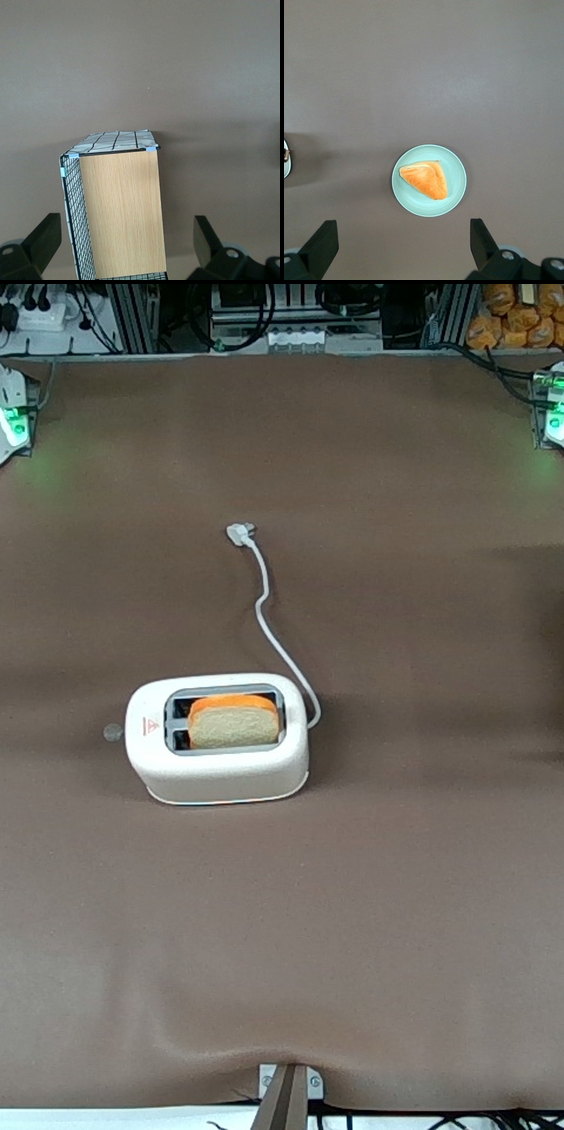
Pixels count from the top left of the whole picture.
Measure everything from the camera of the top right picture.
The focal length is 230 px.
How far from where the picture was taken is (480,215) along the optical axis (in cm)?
63.8

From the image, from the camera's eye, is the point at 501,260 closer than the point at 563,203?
Yes

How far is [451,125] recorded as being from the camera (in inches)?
24.04

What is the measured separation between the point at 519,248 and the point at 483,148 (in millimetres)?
315

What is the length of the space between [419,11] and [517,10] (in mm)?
254

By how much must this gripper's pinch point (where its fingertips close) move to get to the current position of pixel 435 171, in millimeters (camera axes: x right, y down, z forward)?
(44, 29, 441)

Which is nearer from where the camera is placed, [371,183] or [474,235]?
[474,235]

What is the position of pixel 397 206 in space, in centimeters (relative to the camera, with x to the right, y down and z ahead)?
(-7.5, 18.7, 63.3)

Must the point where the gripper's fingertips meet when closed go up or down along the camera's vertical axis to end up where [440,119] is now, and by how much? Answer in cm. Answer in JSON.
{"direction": "up", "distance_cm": 10.8}

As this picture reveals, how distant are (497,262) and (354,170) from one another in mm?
576

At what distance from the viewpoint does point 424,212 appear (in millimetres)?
618

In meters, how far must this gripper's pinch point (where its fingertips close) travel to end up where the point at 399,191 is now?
0.467

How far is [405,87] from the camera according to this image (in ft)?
1.965

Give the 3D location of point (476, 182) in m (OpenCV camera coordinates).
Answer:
(0.145, 0.118, 0.628)

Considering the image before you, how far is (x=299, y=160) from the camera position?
617mm

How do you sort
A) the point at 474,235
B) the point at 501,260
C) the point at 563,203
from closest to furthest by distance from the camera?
the point at 501,260 → the point at 474,235 → the point at 563,203

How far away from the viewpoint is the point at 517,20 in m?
0.584

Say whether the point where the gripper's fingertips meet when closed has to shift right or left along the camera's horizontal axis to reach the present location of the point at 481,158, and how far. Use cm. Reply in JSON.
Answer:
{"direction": "right", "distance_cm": 17.0}

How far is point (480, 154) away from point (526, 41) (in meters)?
0.320

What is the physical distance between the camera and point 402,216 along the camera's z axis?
2.088 feet

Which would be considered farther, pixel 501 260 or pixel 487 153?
pixel 487 153

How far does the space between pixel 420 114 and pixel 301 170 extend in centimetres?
36.8

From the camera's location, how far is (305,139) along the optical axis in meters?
0.611

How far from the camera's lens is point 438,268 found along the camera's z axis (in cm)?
65.4

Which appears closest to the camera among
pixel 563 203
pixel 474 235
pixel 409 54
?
pixel 474 235

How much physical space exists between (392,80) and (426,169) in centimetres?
25.2

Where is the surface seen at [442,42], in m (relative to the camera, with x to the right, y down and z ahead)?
(0.049, -0.255, 0.588)
